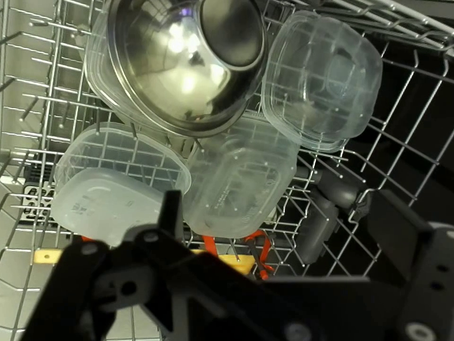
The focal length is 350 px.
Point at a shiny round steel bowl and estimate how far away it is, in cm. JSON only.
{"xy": [187, 45], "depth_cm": 33.1}
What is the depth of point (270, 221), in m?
0.63
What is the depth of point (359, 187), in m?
0.54
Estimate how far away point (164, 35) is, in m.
0.33
